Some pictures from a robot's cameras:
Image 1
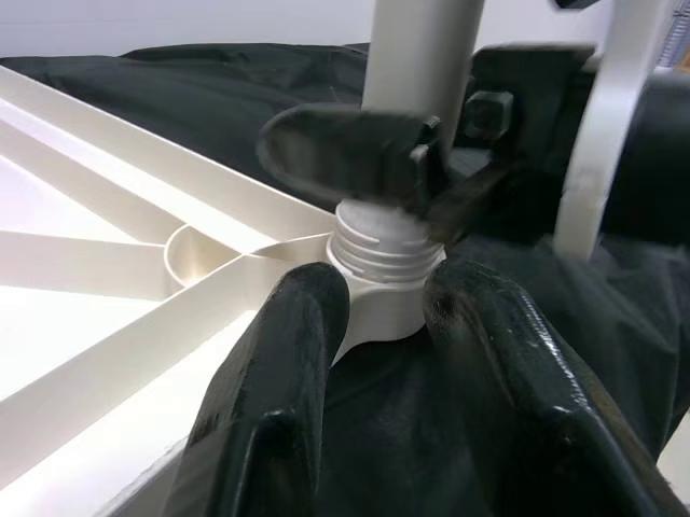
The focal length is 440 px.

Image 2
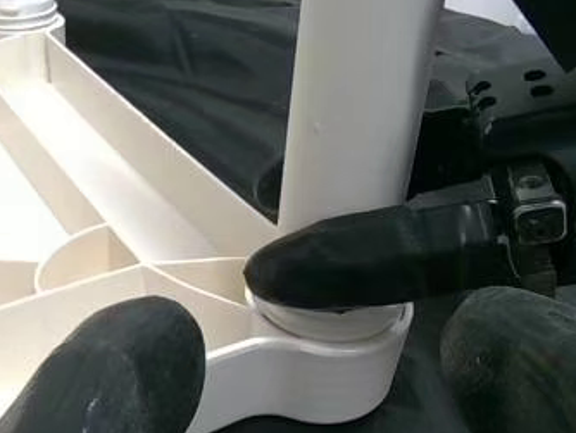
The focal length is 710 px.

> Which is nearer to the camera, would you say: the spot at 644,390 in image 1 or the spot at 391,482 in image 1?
The spot at 391,482 in image 1
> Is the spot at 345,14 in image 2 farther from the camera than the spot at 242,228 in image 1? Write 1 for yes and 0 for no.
0
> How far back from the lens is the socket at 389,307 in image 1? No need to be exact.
158 mm
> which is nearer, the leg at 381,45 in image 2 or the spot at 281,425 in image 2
The leg at 381,45 in image 2
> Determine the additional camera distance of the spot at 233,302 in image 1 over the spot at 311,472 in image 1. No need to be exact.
96 mm
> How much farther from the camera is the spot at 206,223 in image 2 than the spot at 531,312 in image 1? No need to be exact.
209 mm
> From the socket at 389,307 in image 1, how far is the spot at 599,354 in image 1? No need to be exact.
107 mm
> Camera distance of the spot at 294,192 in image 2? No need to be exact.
192 mm
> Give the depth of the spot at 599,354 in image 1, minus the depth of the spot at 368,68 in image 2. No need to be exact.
26 mm
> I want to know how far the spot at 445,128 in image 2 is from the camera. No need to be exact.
199 mm
